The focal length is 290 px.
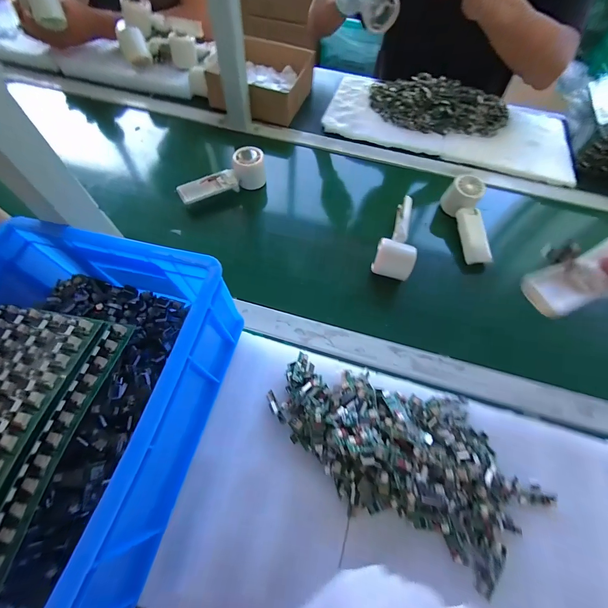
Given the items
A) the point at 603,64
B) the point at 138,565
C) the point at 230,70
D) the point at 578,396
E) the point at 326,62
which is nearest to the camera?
the point at 138,565

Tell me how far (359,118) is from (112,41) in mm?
626

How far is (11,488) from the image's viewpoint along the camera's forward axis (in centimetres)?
21.1

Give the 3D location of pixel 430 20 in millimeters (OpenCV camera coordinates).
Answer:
(302, -678, 694)

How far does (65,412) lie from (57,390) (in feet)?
0.076

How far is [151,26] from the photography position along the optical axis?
26.60 inches

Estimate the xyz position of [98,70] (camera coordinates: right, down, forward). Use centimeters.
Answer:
(-51.2, -58.0, 72.1)

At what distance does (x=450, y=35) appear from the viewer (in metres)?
0.687

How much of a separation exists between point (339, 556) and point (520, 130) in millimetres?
860

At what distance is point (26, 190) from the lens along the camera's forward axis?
26.9cm

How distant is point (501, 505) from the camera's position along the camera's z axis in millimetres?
297

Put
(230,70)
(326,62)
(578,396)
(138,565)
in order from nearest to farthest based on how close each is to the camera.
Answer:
(138,565) → (578,396) → (230,70) → (326,62)

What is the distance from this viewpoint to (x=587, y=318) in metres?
0.371

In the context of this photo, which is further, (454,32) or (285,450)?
(454,32)

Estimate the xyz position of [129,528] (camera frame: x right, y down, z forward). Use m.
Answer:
(-0.136, 0.174, 0.225)

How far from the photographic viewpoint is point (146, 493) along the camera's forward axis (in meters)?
0.238

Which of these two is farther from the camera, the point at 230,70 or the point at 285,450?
the point at 230,70

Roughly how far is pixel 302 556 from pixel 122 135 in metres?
1.110

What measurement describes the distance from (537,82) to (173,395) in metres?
0.874

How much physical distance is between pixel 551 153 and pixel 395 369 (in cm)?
60.1

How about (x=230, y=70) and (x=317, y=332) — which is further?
(x=230, y=70)

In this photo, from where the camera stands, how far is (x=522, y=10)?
48.4cm

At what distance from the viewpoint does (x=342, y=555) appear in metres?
0.282
